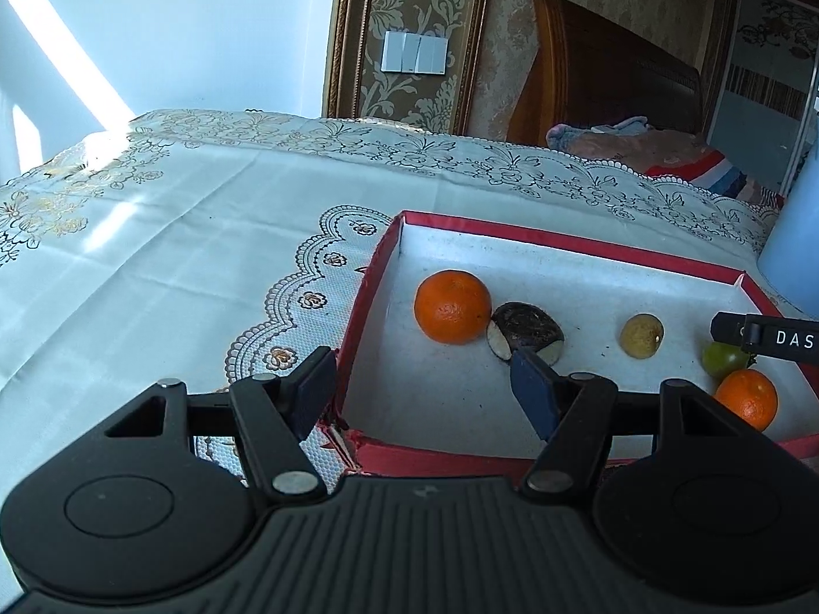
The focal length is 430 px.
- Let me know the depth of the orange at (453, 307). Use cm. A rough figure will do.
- 23 centimeters
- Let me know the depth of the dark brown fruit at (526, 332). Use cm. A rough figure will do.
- 23 centimeters
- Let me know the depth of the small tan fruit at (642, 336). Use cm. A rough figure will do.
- 24 centimeters
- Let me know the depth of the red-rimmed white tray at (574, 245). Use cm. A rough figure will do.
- 31 centimeters
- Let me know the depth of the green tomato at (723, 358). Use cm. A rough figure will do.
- 23 centimeters
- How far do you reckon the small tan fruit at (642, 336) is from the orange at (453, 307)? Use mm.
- 122 millimeters
